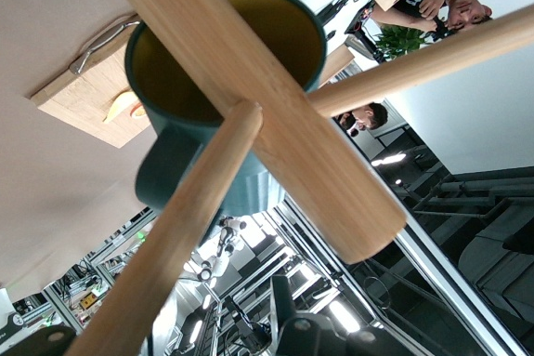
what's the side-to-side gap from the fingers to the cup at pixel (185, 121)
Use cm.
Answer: left 1.0 centimeters
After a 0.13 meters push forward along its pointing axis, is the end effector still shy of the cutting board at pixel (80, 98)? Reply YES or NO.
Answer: YES
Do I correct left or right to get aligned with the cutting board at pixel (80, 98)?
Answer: left
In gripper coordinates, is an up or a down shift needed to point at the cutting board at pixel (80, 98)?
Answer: up
